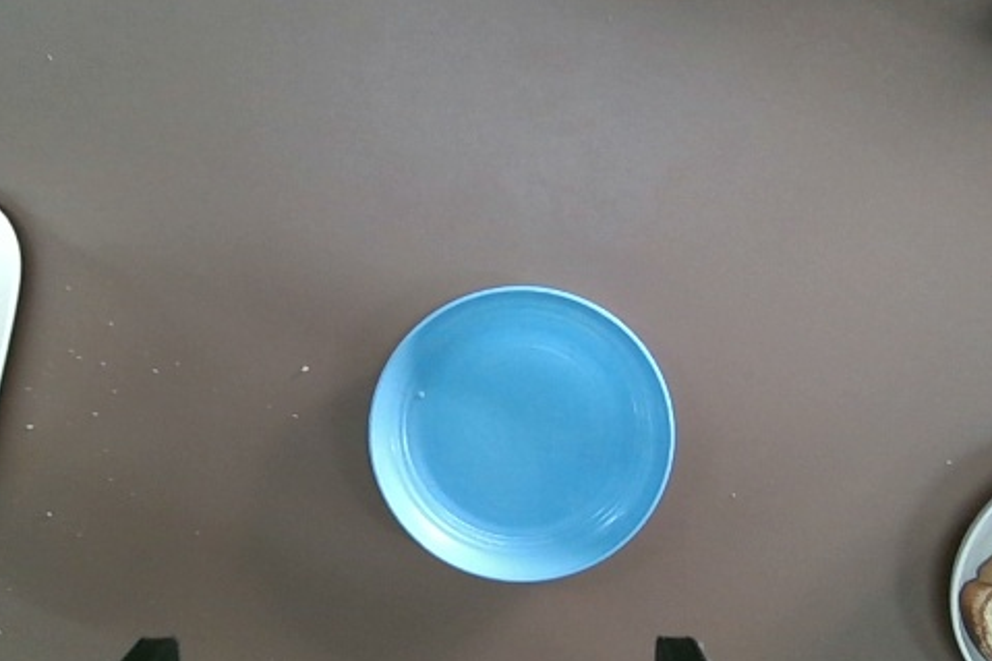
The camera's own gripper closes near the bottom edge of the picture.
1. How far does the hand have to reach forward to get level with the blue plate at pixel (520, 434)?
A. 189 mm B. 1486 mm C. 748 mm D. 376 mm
D. 376 mm
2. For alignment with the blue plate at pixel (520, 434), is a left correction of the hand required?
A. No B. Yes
A. No
